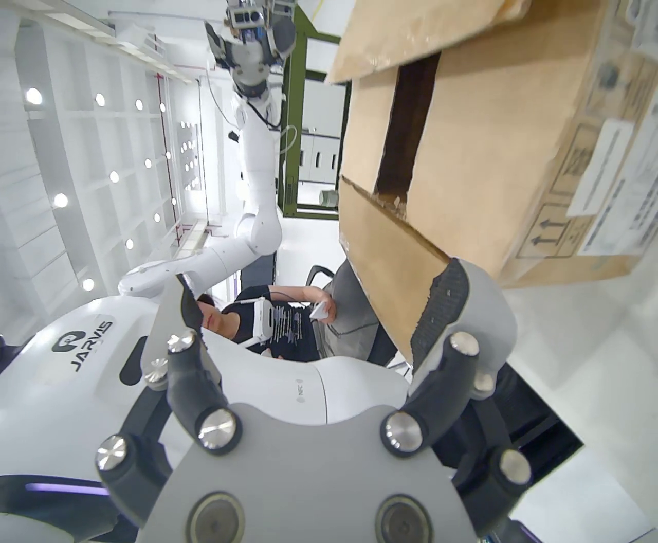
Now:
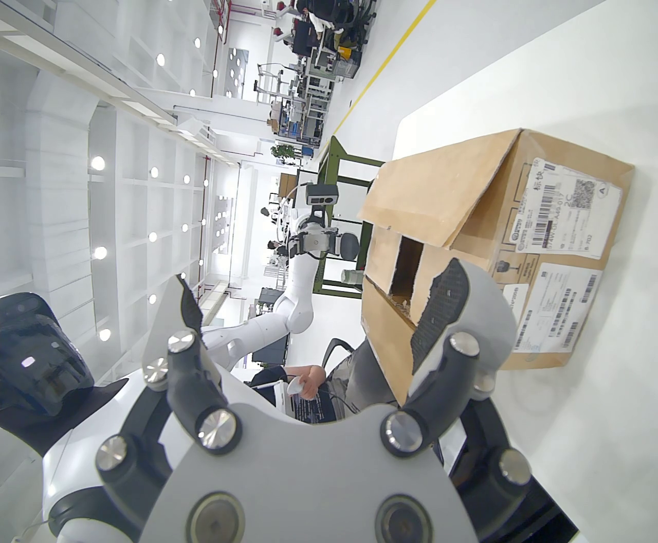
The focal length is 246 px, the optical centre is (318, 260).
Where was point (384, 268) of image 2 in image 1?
[367, 157]
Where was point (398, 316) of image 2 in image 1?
[387, 219]
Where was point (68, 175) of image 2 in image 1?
[3, 114]
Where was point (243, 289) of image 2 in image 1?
[224, 226]
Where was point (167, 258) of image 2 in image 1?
[136, 199]
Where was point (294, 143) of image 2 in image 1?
hidden
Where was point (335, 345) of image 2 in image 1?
[316, 272]
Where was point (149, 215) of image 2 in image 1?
[104, 151]
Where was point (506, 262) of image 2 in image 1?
[615, 67]
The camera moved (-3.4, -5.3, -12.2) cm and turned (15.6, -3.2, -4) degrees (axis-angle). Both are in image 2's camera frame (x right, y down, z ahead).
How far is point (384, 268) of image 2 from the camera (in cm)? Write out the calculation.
Same point in image 1: (367, 157)
Lens distortion: small
Without the rotation = (367, 157) rotated by (-15.6, 3.2, 4) degrees = (382, 232)
Disparity in y = 232 - 268 = -36 px
Pixels from centre = 232 - 260 = -28 px
Depth = (focal length * move down - pixels from centre * move ahead) / disparity = (246 * (-5.3) - (-28) * (-12.2)) / (-36) = (-1303.8 - 341.6) / (-36) = -1645.4 / (-36) = 45.7 cm
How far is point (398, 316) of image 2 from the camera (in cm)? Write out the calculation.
Same point in image 1: (387, 219)
Lens distortion: small
Without the rotation = (387, 219) rotated by (-15.6, 3.2, 4) degrees = (402, 292)
Disparity in y = 292 - 316 = -24 px
Pixels from centre = 292 - 260 = 32 px
Depth = (focal length * move down - pixels from centre * move ahead) / disparity = (246 * (-5.3) - 32 * (-12.2)) / (-24) = (-1303.8 - (-390.4)) / (-24) = -913.4 / (-24) = 38.1 cm
